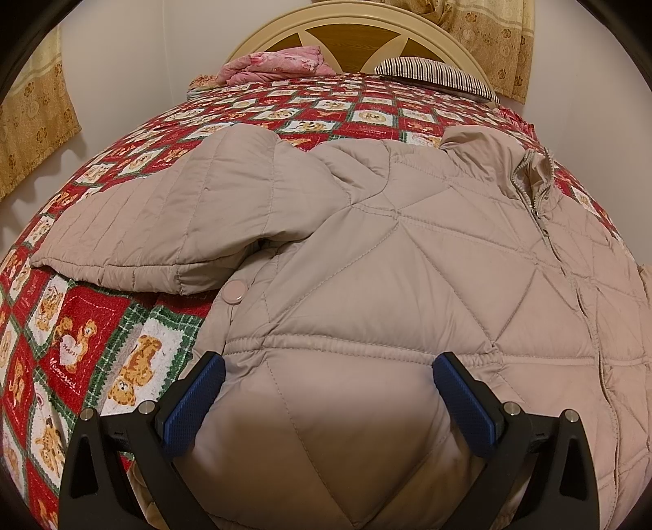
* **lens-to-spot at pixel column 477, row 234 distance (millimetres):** 144
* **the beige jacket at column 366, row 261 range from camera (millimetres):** 125
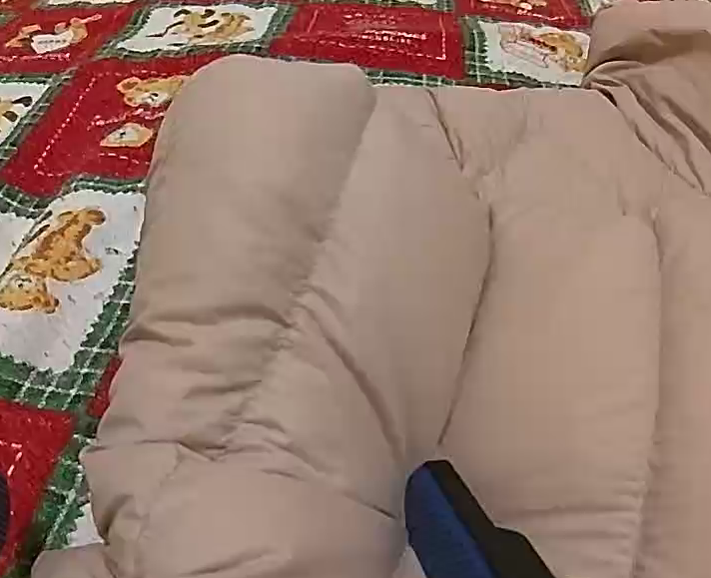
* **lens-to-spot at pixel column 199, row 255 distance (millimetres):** 109
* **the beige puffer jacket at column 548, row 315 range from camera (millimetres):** 132
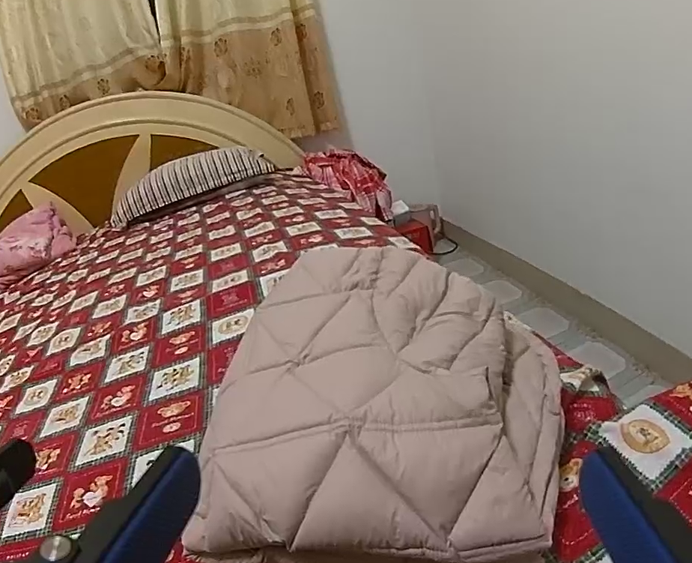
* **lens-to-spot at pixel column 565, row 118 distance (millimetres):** 1240
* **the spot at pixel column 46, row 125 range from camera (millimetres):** 1614
